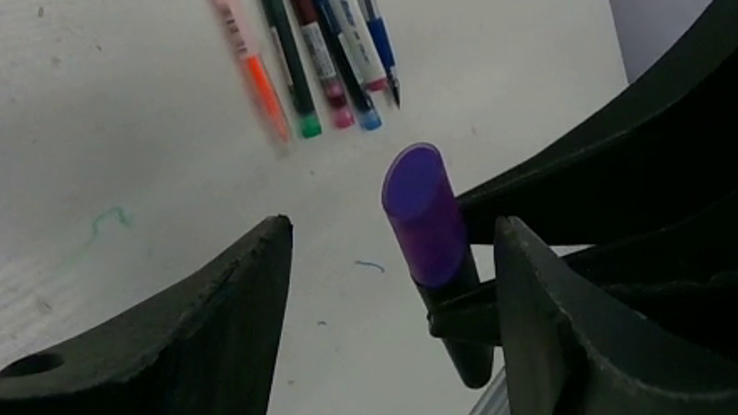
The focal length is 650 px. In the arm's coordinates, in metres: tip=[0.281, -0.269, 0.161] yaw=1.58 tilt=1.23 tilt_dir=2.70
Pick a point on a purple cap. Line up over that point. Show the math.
Purple cap: at (420, 210)
Spot straight below the gripper: (84, 224)
Offset right in the image ~ 0.016 m
Offset up in the image ~ 0.004 m
Image right, in the arm's axes = (cos(yaw), sin(yaw)) = (cos(1.58), sin(1.58)) = (-0.009, 1.000)
Image up, in the arm's axes = (-sin(yaw), cos(yaw)) = (-1.000, -0.009)
Move = offset right * image right + offset up * image up = 0.016 * (-0.009, 1.000) + 0.004 * (-1.000, -0.009) = (-0.004, 0.016) m
Target = tip + move = (0.281, -0.269) + (-0.004, 0.016) = (0.277, -0.253) m
Distance to move = sqrt((-0.004)**2 + 0.016**2) = 0.016 m
Already lined up (within 0.02 m)? 0.016 < 0.02, so yes
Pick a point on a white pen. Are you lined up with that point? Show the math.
White pen: at (347, 9)
Spot straight below the gripper: (84, 224)
Offset right in the image ~ 0.127 m
Offset up in the image ~ 0.118 m
Image right, in the arm's axes = (cos(yaw), sin(yaw)) = (cos(1.58), sin(1.58)) = (-0.009, 1.000)
Image up, in the arm's axes = (-sin(yaw), cos(yaw)) = (-1.000, -0.009)
Move = offset right * image right + offset up * image up = 0.127 * (-0.009, 1.000) + 0.118 * (-1.000, -0.009) = (-0.119, 0.126) m
Target = tip + move = (0.281, -0.269) + (-0.119, 0.126) = (0.162, -0.143) m
Distance to move = sqrt((-0.119)**2 + 0.126**2) = 0.173 m
Lined up (within 0.02 m)? 0.173 >= 0.02, so no
